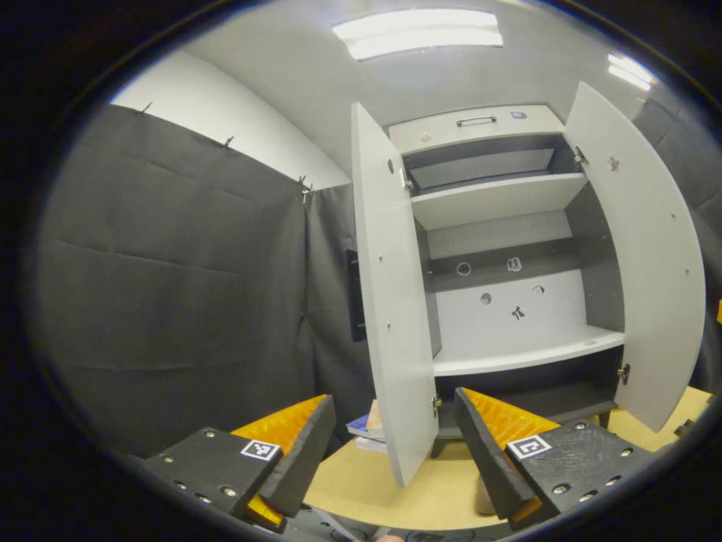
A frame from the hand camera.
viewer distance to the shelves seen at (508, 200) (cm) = 56.9
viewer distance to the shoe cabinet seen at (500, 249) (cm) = 70.8
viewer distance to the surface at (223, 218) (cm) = 101.1
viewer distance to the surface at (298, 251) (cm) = 142.6
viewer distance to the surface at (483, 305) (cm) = 71.3
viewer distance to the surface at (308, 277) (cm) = 138.9
